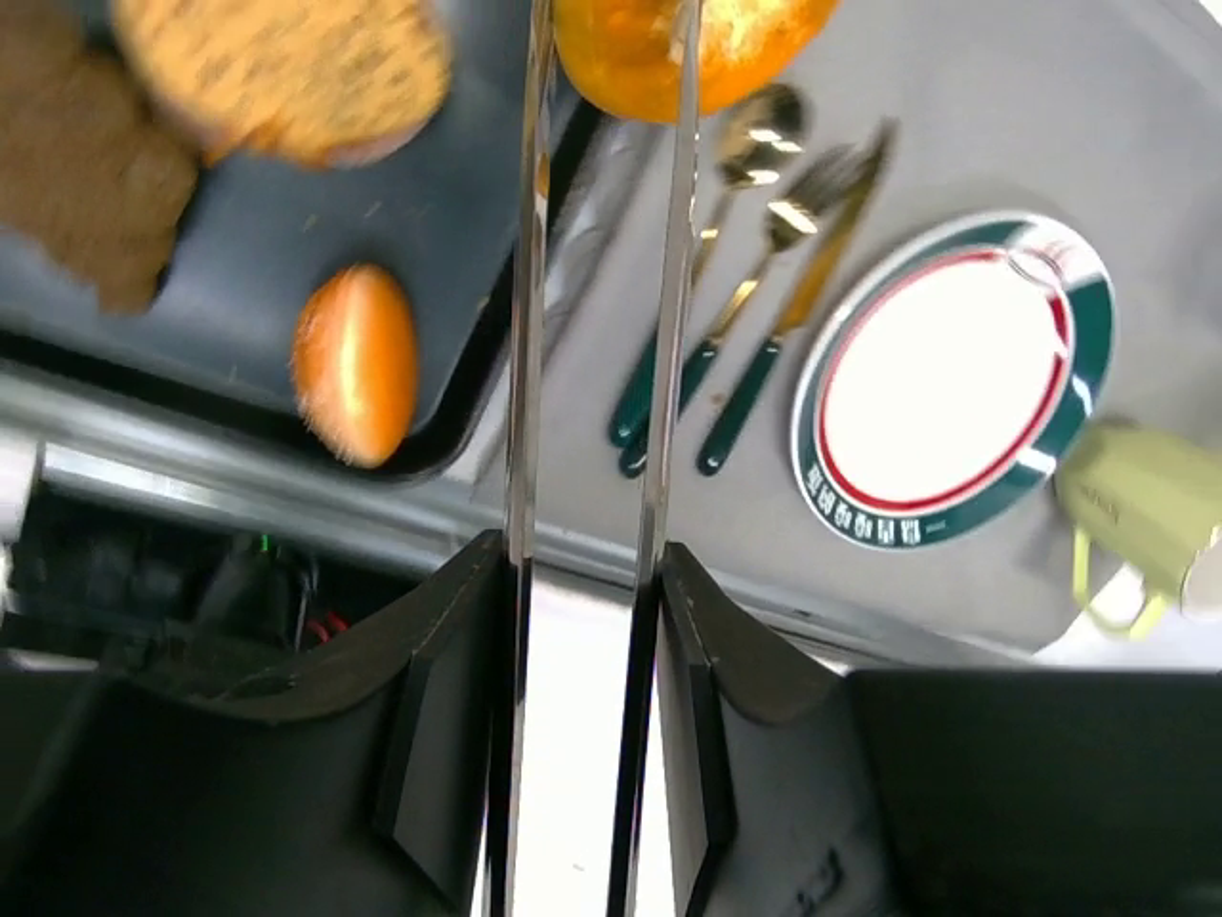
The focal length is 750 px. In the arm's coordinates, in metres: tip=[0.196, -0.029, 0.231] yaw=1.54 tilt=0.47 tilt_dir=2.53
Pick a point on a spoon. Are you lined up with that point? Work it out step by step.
Spoon: at (766, 125)
Spot straight below the gripper: (468, 275)
Error right in the image ≈ 0.132 m
Error up in the image ≈ 0.063 m
Image right, in the arm's axes = (cos(yaw), sin(yaw)) = (cos(1.54), sin(1.54)) = (0.031, 1.000)
Image up, in the arm's axes = (-sin(yaw), cos(yaw)) = (-1.000, 0.031)
Move = error right × image right + error up × image up = 0.132 × (0.031, 1.000) + 0.063 × (-1.000, 0.031) = (-0.059, 0.134) m
Target = tip + move = (0.196, -0.029) + (-0.059, 0.134) = (0.137, 0.105) m
Length of the move = √((-0.059)² + 0.134²) = 0.146 m
Lined up (within 0.02 m)? 0.146 ≥ 0.02, so no
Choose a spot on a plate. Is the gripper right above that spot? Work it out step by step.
Plate: at (951, 377)
Spot straight below the gripper: (468, 275)
Error right in the image ≈ 0.266 m
Error up in the image ≈ -0.070 m
Image right, in the arm's axes = (cos(yaw), sin(yaw)) = (cos(1.54), sin(1.54)) = (0.031, 1.000)
Image up, in the arm's axes = (-sin(yaw), cos(yaw)) = (-1.000, 0.031)
Move = error right × image right + error up × image up = 0.266 × (0.031, 1.000) + (-0.070) × (-1.000, 0.031) = (0.078, 0.264) m
Target = tip + move = (0.196, -0.029) + (0.078, 0.264) = (0.274, 0.235) m
Length of the move = √(0.078² + 0.264²) = 0.275 m
Lined up (within 0.02 m)? 0.275 ≥ 0.02, so no
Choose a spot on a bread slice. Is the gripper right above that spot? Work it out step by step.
Bread slice: at (302, 81)
Spot straight below the gripper: (468, 275)
Error right in the image ≈ -0.055 m
Error up in the image ≈ 0.080 m
Image right, in the arm's axes = (cos(yaw), sin(yaw)) = (cos(1.54), sin(1.54)) = (0.031, 1.000)
Image up, in the arm's axes = (-sin(yaw), cos(yaw)) = (-1.000, 0.031)
Move = error right × image right + error up × image up = -0.055 × (0.031, 1.000) + 0.080 × (-1.000, 0.031) = (-0.082, -0.053) m
Target = tip + move = (0.196, -0.029) + (-0.082, -0.053) = (0.114, -0.082) m
Length of the move = √((-0.082)² + (-0.053)²) = 0.098 m
Lined up (within 0.02 m)? 0.098 ≥ 0.02, so no
